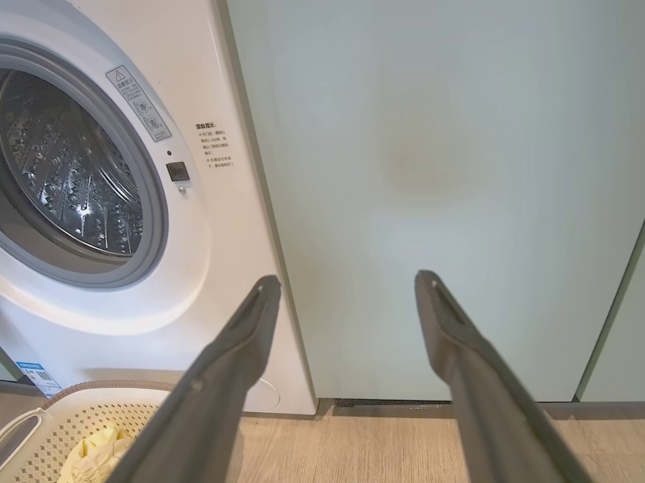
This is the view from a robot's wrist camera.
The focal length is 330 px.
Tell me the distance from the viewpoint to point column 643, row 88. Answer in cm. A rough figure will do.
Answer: ~26 centimeters
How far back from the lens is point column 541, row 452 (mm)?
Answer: ~51 millimeters
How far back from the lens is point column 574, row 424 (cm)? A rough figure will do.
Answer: ~53 centimeters
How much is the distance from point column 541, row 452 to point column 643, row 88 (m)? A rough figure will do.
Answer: ~0.37 meters
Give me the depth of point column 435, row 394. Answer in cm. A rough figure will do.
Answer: ~51 centimeters
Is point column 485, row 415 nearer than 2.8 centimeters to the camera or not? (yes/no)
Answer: no
